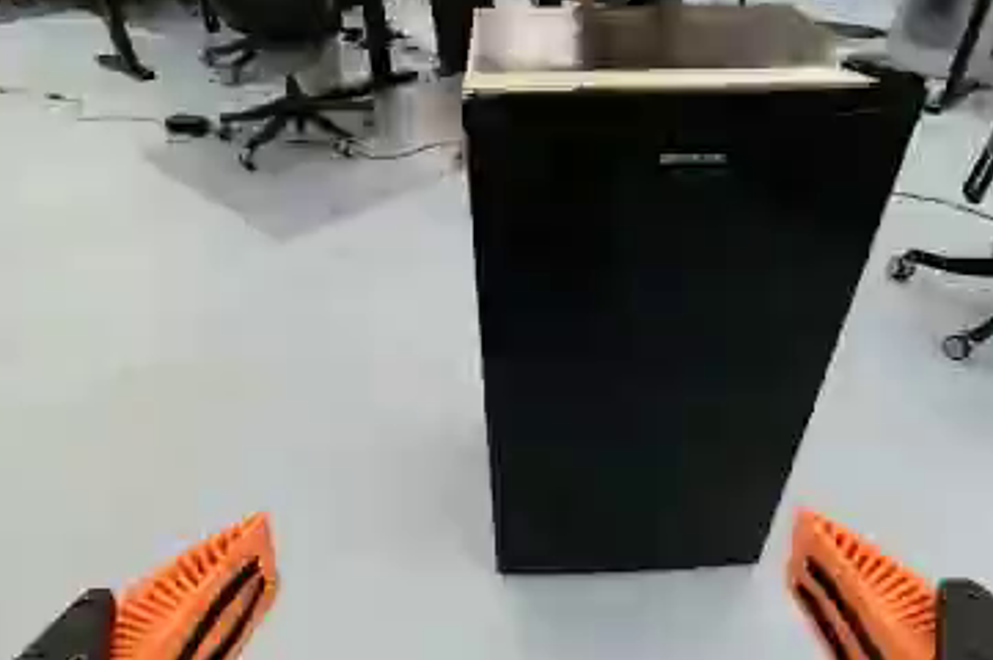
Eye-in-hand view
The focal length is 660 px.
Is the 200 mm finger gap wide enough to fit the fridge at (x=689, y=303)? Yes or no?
no
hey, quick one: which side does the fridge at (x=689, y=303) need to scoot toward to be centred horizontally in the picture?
left
